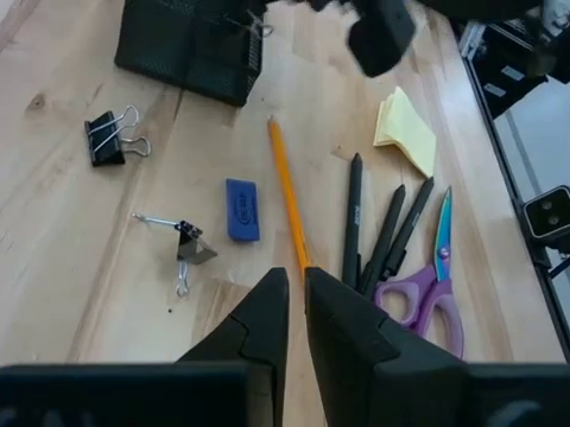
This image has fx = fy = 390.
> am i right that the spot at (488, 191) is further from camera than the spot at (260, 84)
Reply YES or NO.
YES
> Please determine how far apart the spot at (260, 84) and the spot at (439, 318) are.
24.6 centimeters
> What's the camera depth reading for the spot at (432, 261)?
32.6 centimeters
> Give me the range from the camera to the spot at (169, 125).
27.8 centimeters
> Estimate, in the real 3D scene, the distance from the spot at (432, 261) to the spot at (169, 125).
23.7 centimeters
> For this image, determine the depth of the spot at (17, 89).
23.6 centimeters
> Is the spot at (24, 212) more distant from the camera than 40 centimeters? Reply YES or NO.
NO
